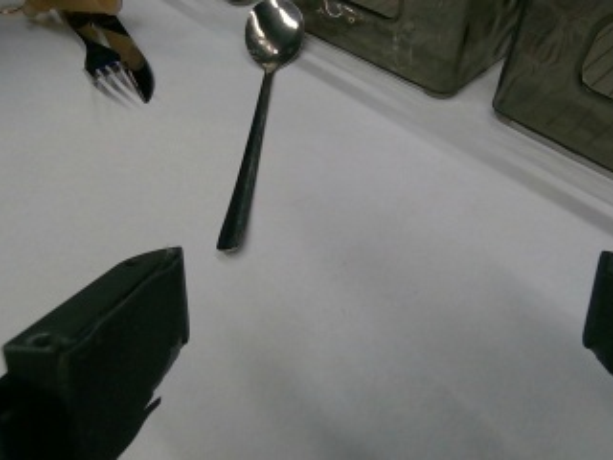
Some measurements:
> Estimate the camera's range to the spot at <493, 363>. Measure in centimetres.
12.9
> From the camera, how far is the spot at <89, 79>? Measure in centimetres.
26.3
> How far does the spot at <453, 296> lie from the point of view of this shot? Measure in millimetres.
145
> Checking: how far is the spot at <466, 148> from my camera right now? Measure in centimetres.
19.1
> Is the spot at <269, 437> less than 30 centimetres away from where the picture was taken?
yes
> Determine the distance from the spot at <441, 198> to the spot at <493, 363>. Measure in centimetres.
7.2
